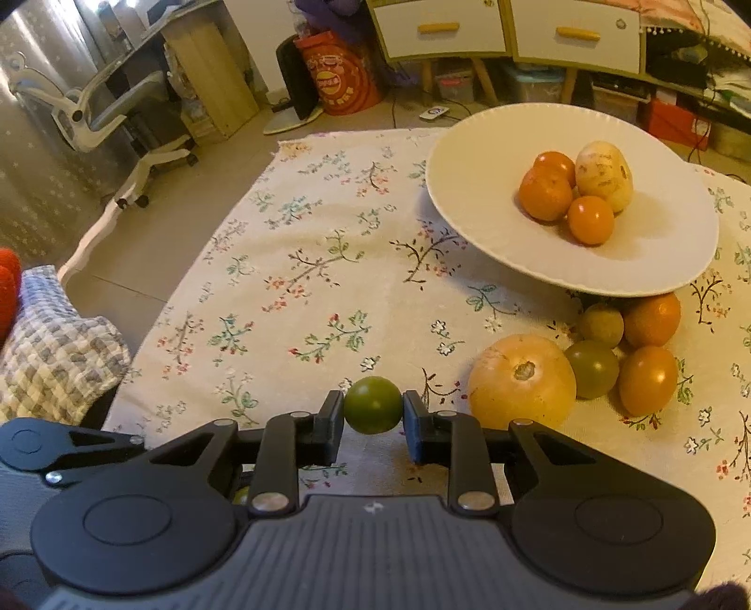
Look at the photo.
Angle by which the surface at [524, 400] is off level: 24 degrees
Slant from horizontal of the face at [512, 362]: 8 degrees
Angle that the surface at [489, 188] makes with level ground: 26 degrees
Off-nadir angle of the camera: 37 degrees
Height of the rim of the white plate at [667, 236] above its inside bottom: 3.1 cm
